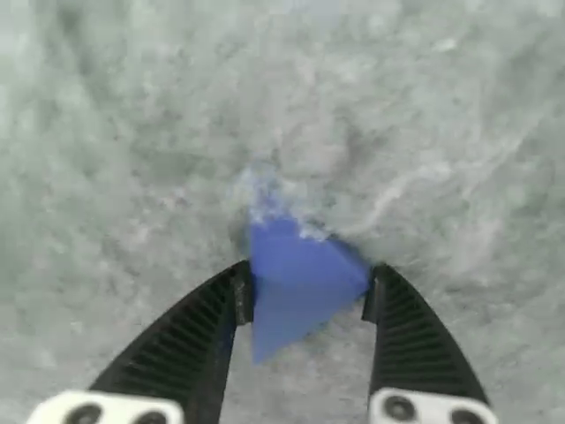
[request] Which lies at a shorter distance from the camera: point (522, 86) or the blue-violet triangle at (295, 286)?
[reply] Going with point (522, 86).
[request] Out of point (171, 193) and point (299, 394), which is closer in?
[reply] Point (171, 193) is closer to the camera.
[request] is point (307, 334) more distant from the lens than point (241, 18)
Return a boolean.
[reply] True
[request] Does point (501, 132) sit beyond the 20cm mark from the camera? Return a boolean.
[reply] False
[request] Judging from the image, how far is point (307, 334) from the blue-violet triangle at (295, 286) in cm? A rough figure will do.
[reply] Best guess: 2cm.
